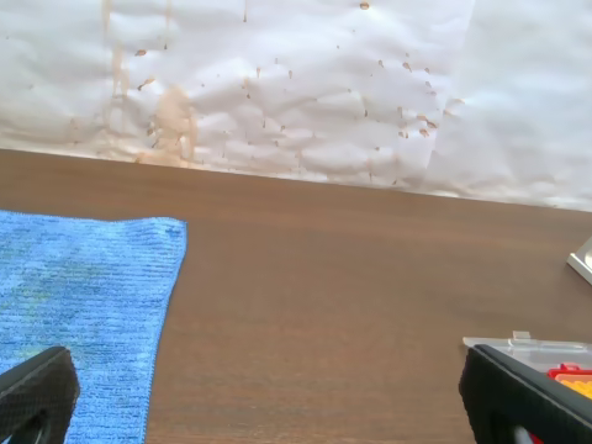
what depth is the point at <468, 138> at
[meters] 0.628m
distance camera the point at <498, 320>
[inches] 16.0in
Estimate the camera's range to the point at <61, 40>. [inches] 20.4in
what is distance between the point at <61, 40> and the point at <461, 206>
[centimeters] 62.7cm
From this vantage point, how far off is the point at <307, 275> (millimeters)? 420mm
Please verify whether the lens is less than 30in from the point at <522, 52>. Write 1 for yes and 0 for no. 1
